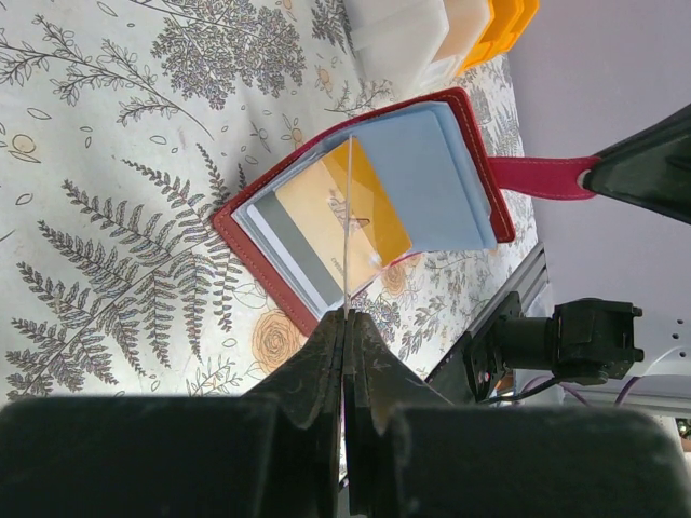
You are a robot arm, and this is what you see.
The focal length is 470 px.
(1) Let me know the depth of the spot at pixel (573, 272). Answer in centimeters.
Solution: Close to 80.4 cm.
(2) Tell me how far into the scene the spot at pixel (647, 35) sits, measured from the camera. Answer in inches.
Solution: 25.5 in.
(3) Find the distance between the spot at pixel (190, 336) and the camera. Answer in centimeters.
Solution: Approximately 23.1 cm.
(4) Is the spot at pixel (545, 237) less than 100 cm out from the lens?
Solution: yes
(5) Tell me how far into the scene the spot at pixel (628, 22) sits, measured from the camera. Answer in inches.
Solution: Approximately 25.8 in.
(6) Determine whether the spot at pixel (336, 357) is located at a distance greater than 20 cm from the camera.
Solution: no
